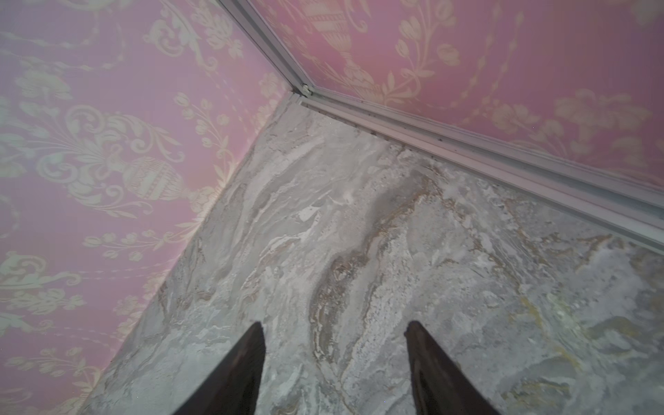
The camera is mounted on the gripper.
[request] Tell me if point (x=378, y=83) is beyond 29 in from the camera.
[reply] No.
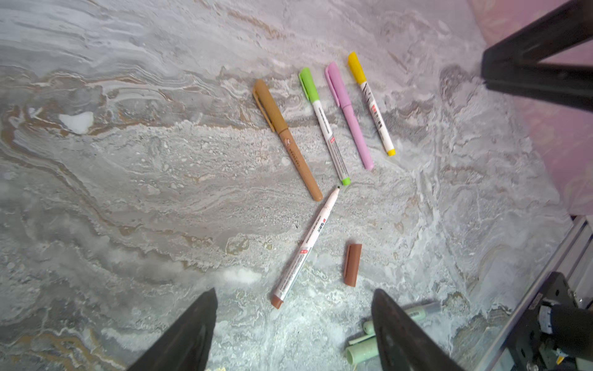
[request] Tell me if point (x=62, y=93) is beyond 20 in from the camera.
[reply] No.
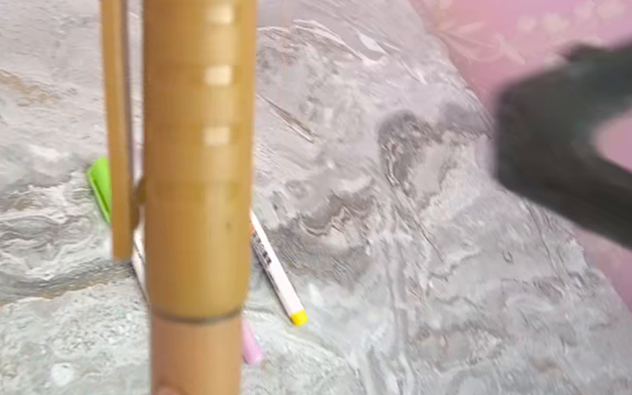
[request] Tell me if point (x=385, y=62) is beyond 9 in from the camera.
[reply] Yes.
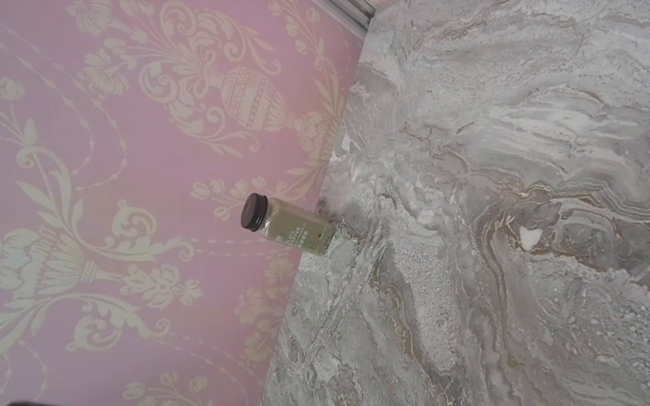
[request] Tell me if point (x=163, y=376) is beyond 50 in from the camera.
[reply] No.
